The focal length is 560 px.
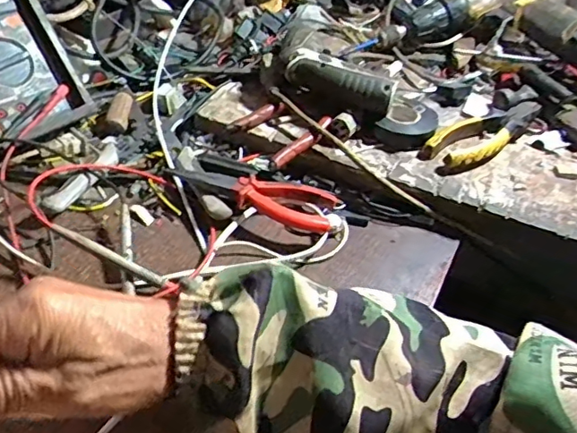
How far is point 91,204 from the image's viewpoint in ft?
1.65

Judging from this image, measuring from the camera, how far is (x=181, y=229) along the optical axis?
492 mm

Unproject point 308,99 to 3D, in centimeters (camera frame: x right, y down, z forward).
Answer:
(2.1, -12.1, 58.5)

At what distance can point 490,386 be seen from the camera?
342 millimetres

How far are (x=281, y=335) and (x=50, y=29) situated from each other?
1.352ft

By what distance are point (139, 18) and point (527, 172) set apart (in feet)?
1.60

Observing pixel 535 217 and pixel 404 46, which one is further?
pixel 404 46

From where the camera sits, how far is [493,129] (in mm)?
600

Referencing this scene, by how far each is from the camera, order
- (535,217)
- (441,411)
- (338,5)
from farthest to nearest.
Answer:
(338,5)
(535,217)
(441,411)

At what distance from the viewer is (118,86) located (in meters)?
0.65

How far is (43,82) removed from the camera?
0.55m

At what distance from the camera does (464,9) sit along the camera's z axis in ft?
2.40

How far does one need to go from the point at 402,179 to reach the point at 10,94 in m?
0.38

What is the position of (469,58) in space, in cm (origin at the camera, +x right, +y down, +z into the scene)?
(21.9, -19.1, 68.0)

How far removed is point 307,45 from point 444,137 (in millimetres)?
173

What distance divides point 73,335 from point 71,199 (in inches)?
9.80

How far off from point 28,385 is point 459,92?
1.799 ft

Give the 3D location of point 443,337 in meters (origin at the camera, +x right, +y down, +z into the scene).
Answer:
(0.095, 0.075, 0.346)

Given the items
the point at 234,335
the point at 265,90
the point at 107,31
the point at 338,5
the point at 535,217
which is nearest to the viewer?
the point at 234,335

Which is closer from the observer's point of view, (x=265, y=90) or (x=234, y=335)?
(x=234, y=335)

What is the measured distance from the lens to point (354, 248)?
1.649 feet

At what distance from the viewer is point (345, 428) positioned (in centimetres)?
30.6
